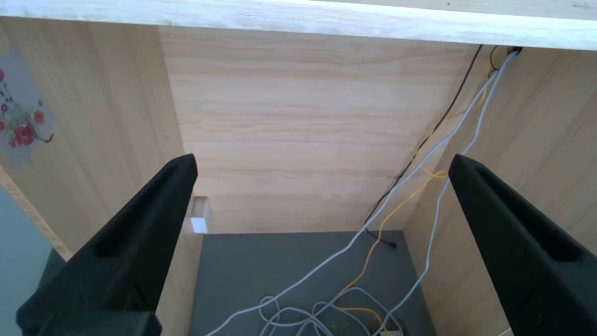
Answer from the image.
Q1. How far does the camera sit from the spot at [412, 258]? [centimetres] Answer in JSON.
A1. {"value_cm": 110.9}

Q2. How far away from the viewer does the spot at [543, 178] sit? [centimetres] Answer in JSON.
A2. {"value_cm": 62.9}

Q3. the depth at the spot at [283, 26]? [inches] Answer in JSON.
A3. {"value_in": 7.9}

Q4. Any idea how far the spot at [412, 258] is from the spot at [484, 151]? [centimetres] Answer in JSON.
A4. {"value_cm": 48.8}

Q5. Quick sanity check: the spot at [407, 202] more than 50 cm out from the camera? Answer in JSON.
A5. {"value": true}

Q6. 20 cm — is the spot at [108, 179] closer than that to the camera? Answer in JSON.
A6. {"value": false}

